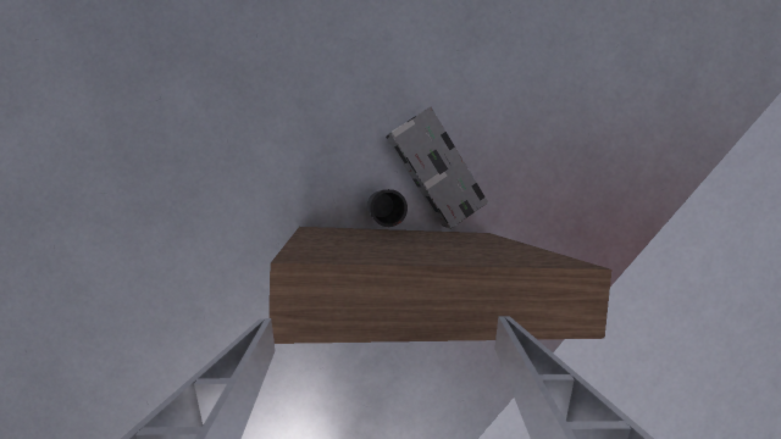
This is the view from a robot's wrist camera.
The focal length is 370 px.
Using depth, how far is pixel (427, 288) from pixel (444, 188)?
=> roughly 0.17m
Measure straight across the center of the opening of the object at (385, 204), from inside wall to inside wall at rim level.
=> roughly 0.03m
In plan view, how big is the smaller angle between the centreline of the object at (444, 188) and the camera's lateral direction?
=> roughly 57°
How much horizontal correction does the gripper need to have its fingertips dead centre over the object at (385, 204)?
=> roughly 0.04m
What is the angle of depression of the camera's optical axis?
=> roughly 80°
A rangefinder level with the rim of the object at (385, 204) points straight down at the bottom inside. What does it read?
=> roughly 0.05m
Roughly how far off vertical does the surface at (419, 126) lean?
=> roughly 90°
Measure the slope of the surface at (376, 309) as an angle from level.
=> roughly 0°
